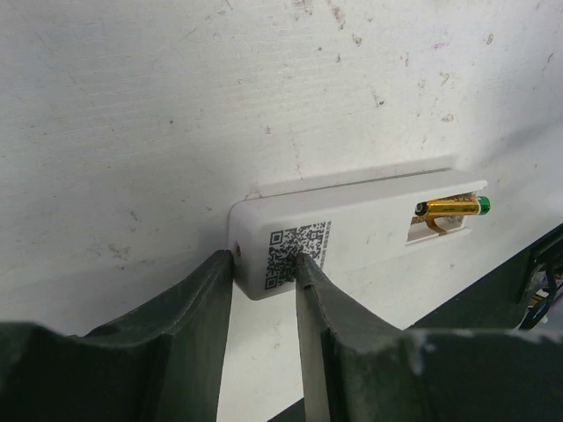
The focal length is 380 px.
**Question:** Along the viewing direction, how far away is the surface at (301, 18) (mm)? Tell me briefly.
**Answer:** Around 132 millimetres.

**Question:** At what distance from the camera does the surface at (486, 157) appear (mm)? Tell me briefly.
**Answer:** About 246 millimetres.

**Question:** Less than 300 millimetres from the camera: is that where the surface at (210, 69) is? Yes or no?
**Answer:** yes

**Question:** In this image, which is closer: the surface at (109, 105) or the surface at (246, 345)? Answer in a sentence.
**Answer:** The surface at (109, 105) is closer to the camera.

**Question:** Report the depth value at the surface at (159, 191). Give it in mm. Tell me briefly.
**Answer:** About 126 millimetres from the camera.

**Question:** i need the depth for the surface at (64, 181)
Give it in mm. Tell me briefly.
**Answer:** About 108 millimetres from the camera.

